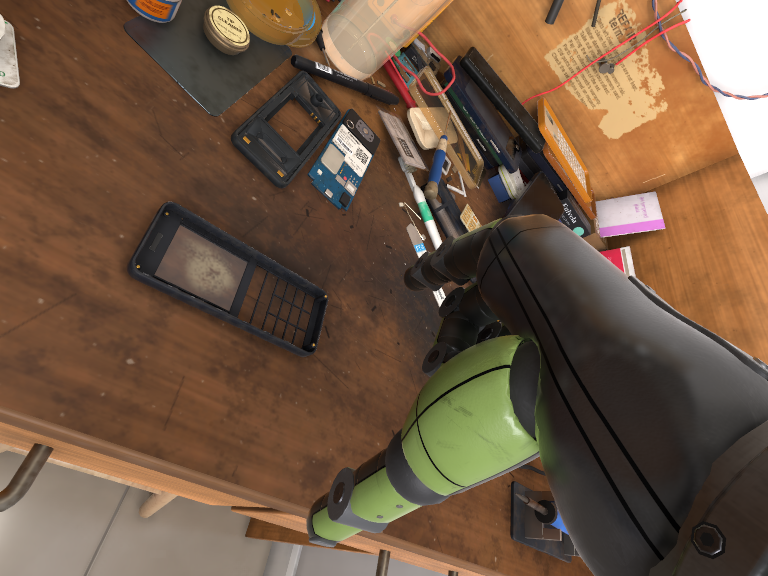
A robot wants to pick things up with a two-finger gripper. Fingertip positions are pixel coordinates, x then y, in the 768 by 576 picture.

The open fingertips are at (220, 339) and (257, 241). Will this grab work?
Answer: Yes

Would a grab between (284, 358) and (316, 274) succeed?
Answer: No

